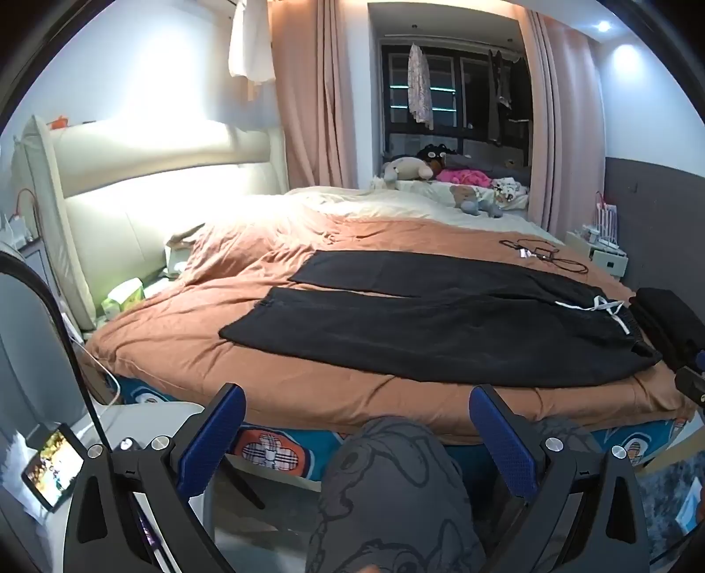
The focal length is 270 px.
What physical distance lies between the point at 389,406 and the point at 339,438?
0.307 ft

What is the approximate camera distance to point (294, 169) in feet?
5.649

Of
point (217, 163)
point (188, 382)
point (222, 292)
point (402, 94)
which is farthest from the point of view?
point (402, 94)

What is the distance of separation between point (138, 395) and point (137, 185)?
700 mm

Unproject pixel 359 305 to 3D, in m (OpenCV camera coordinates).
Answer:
(0.008, 0.006, 0.552)

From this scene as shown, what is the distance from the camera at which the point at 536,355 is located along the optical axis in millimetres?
369

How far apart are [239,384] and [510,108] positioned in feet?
8.068

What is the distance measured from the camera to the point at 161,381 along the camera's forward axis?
14.20 inches

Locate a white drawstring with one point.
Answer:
(610,308)

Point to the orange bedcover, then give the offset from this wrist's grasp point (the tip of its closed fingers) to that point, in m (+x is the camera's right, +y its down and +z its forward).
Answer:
(176, 331), offset (-0.375, 0.025, 0.346)

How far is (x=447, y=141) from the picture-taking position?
217.7 centimetres

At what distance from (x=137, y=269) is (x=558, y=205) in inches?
90.41

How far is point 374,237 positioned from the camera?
990mm

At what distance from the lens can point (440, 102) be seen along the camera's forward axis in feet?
6.589

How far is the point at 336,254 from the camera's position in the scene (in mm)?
843

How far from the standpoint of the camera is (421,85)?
155.9 cm

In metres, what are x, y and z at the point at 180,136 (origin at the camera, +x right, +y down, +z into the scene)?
(-0.739, -0.701, 0.805)

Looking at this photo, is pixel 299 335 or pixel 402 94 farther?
pixel 402 94

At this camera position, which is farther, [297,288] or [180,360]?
[297,288]
